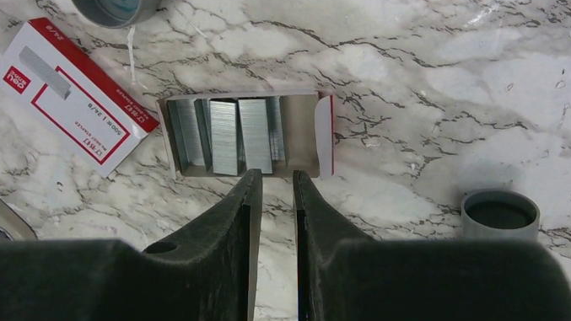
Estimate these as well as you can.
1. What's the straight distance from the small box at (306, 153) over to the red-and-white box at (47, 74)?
Roughly 12.1 centimeters
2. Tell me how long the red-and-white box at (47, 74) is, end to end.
Roughly 6.8 centimeters
